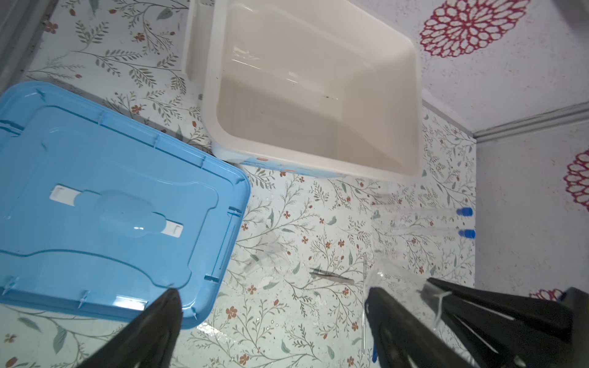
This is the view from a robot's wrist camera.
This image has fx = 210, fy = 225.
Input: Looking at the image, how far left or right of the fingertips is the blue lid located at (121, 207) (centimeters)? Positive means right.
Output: -22.0
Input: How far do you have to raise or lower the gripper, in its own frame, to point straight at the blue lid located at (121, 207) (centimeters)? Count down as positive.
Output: 7.6
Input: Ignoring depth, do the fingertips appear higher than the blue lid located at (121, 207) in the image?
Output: no
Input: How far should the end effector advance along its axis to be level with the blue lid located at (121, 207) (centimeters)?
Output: 19.1
